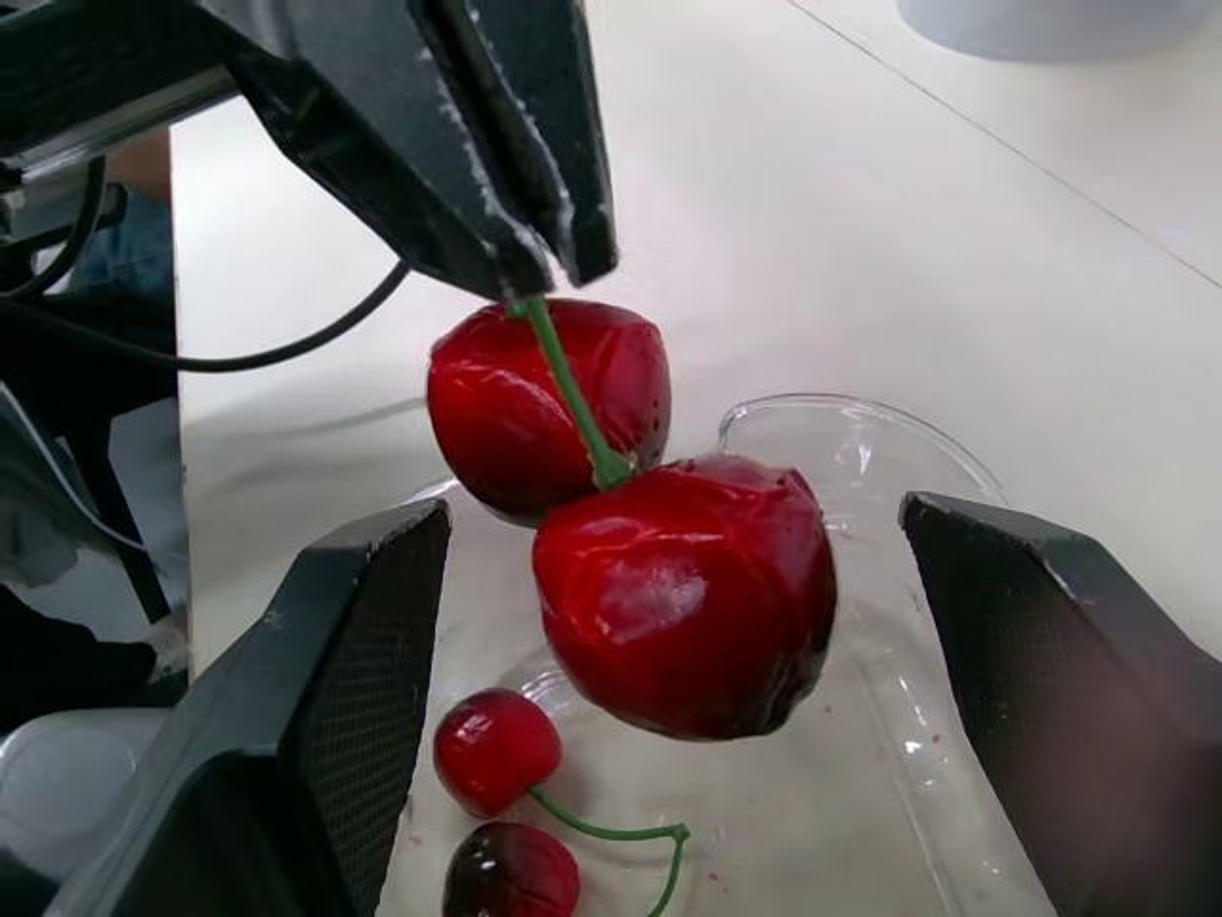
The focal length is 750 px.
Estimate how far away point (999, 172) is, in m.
0.334
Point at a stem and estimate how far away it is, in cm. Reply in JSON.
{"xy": [613, 469], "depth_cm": 8.2}
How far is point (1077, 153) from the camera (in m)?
0.334
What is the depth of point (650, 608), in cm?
6.9
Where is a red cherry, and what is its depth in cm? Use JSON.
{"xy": [684, 577], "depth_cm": 6.9}
